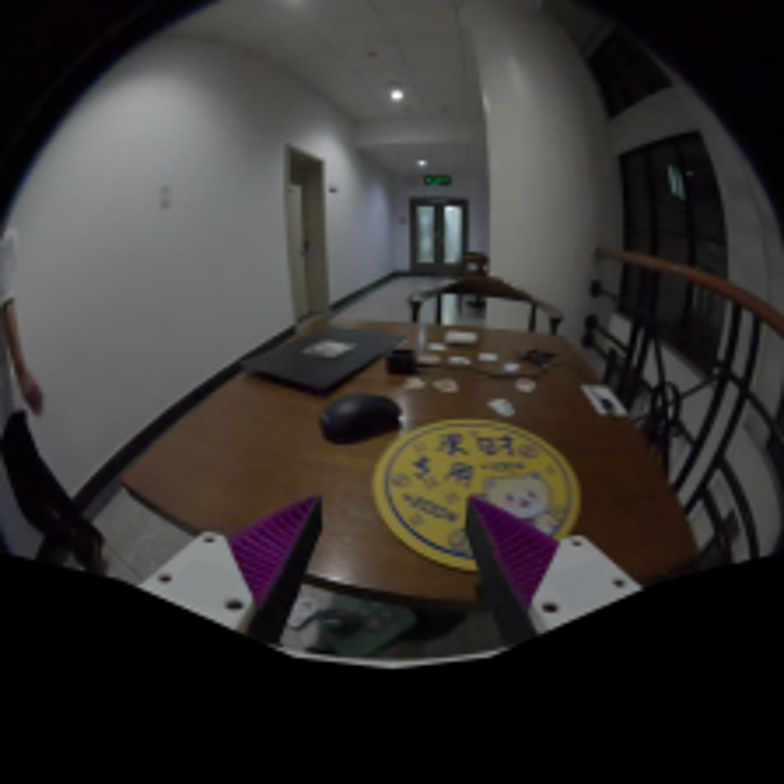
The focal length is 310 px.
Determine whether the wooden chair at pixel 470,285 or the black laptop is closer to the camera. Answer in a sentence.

The black laptop is in front.

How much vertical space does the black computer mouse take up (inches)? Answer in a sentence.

It stands 1.2 inches high.

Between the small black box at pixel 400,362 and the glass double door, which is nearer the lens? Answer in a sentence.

It's the small black box.

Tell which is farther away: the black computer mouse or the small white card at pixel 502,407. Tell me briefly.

Farther: the small white card

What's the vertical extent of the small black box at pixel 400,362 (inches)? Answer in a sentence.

It's 1.1 inches tall.

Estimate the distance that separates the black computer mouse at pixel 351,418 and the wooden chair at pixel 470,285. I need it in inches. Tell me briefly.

~48.3 inches

